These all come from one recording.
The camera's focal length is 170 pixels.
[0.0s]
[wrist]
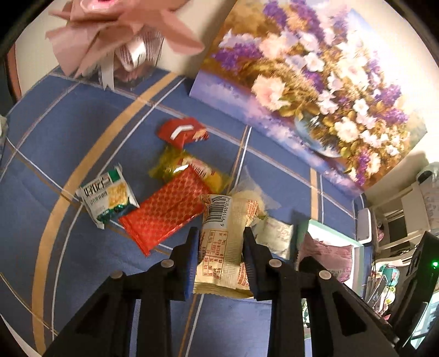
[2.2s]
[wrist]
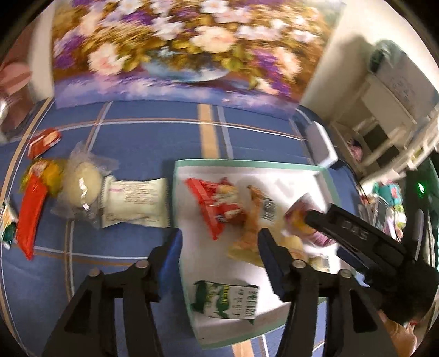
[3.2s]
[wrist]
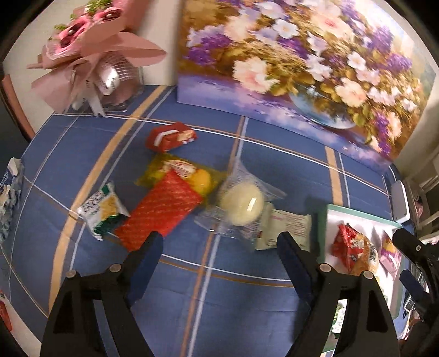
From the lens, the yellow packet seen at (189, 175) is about 21.1 cm away.
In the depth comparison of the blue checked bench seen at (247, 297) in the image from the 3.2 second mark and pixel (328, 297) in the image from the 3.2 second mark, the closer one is pixel (328, 297) in the image from the 3.2 second mark.
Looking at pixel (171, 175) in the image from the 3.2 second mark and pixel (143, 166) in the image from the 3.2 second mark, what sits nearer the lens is pixel (171, 175) in the image from the 3.2 second mark.
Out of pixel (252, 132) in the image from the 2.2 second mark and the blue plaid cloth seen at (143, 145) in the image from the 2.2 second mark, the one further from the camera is pixel (252, 132) in the image from the 2.2 second mark.
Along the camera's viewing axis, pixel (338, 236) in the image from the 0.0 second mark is 31.8 cm out.
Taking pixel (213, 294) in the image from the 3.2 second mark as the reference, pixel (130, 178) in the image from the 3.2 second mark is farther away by 6.3 cm.
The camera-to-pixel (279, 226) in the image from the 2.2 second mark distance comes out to 18.8 cm.
